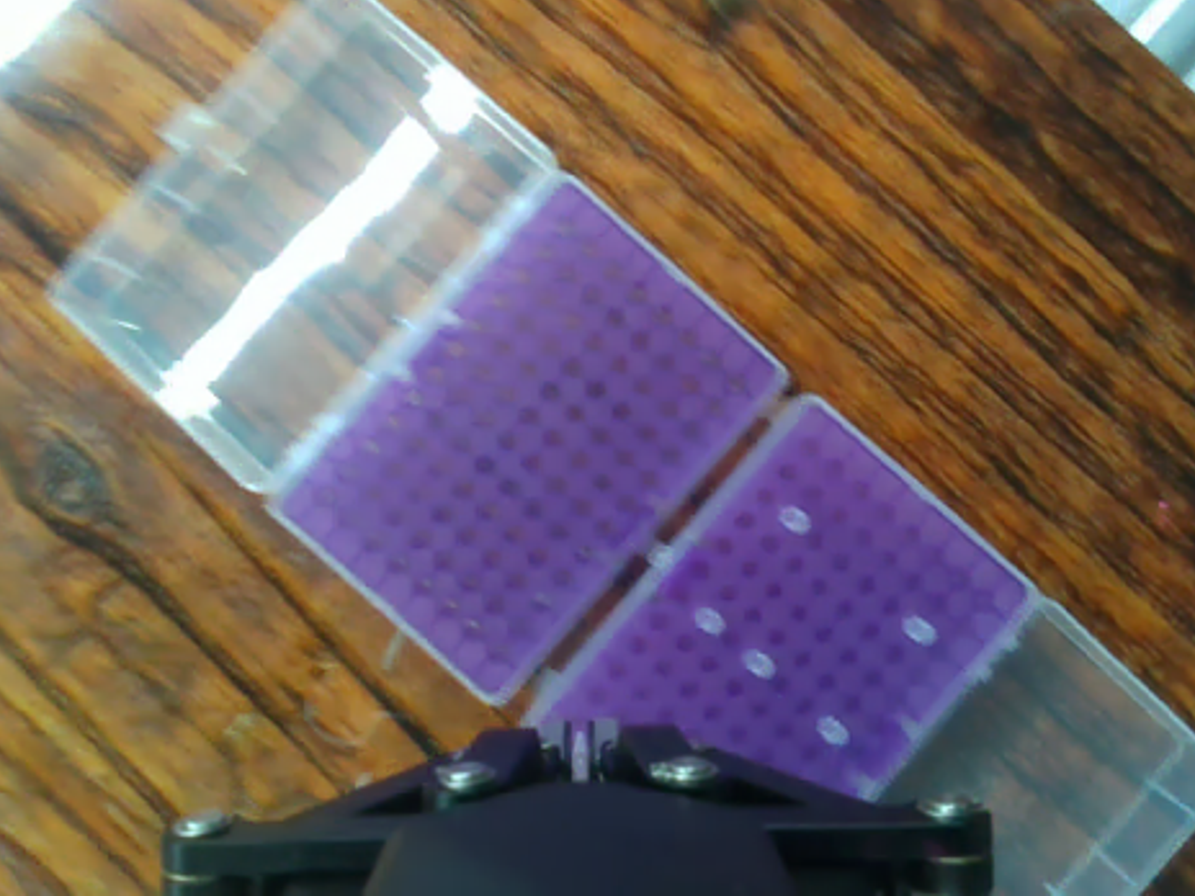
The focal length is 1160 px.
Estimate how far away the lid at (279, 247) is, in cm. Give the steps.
True span: about 13.4 cm
Edges: (152, 394), (441, 62)
Apparent span = sqrt((441 - 152)^2 + (394 - 62)^2) = 440 px
Distance = focal length * true span / apparent span = 1160 * 13.4 / 440 = 35.3 cm
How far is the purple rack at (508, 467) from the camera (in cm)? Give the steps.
True span: about 13.3 cm
Edges: (384, 609), (680, 273)
Apparent span = sqrt((680 - 384)^2 + (609 - 273)^2) = 448 px
Distance = focal length * true span / apparent span = 1160 * 13.3 / 448 = 34.4 cm
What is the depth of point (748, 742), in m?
0.329
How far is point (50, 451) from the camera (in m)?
0.355
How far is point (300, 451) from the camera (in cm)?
35.1
